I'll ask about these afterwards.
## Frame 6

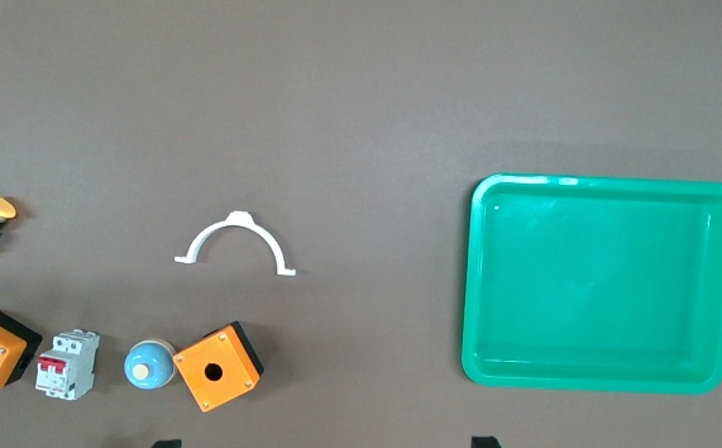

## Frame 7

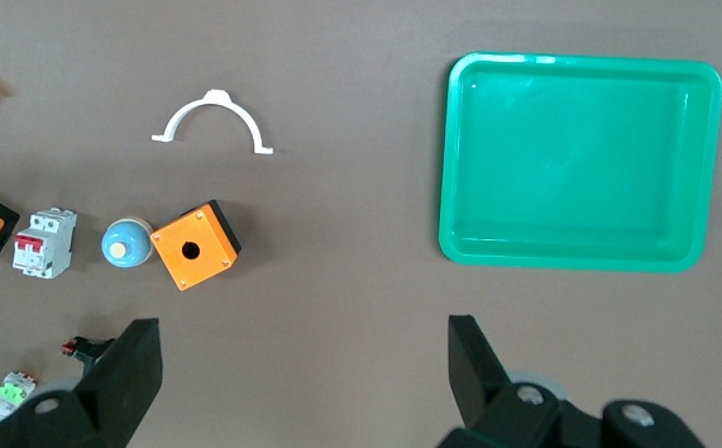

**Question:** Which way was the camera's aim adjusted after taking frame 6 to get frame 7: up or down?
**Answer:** down

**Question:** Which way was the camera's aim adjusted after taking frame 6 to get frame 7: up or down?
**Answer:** down

